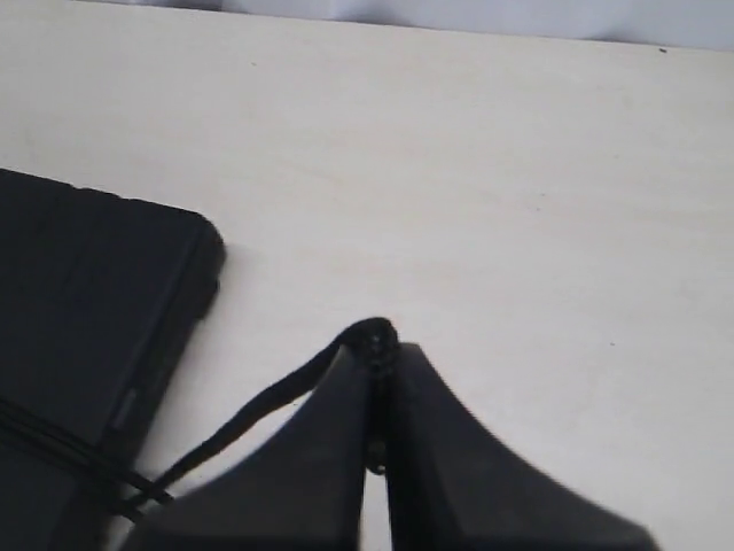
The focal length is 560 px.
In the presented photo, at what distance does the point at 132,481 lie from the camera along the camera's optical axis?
1.134 ft

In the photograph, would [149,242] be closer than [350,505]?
No

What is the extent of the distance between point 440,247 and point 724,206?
22.5 cm

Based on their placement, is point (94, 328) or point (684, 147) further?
point (684, 147)

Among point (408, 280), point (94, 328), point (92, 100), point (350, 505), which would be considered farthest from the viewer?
point (92, 100)

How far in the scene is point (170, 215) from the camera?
1.291 ft

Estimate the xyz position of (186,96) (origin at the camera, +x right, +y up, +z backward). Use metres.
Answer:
(-0.162, 0.141, -0.513)

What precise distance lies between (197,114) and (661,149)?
39.7 centimetres

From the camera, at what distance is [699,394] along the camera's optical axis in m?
0.40

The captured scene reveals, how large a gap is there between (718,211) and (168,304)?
0.42 meters

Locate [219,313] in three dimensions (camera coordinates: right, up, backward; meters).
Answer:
(-0.111, -0.046, -0.432)

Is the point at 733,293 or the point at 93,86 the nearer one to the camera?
the point at 733,293

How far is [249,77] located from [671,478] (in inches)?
18.06

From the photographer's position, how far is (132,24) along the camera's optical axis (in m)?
0.55

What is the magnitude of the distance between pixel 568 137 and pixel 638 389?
0.691 ft

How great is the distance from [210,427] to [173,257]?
0.12 meters

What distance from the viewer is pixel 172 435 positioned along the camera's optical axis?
0.40 metres

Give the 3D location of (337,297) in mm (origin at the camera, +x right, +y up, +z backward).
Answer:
(-22, -34, -433)

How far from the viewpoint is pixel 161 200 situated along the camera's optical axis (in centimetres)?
47.2

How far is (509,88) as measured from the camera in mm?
502

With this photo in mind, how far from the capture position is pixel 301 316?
0.43 meters

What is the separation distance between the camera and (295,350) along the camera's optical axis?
41.9 centimetres

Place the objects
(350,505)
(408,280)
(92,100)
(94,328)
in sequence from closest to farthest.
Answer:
(350,505) → (94,328) → (408,280) → (92,100)
